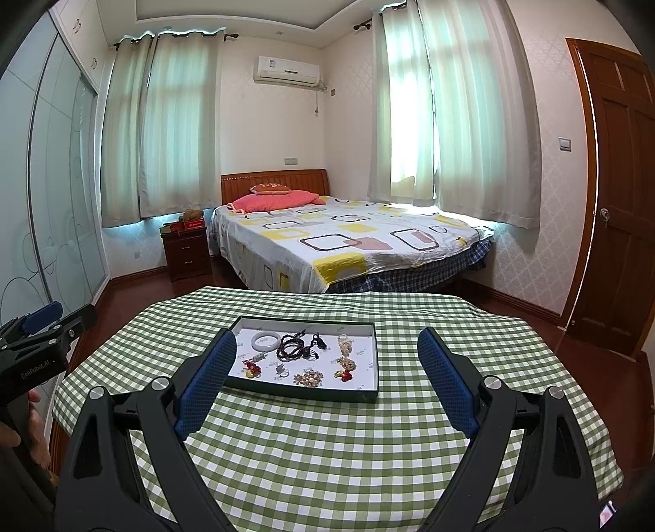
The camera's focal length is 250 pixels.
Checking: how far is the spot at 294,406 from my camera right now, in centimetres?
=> roughly 37.9 centimetres
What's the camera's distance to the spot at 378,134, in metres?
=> roughly 2.141 metres
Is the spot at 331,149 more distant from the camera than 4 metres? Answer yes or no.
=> no
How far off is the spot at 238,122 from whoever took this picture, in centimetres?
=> roughly 239.2 centimetres
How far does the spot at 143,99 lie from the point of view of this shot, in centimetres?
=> roughly 161.8 centimetres
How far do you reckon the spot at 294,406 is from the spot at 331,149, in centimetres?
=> roughly 308.8 centimetres
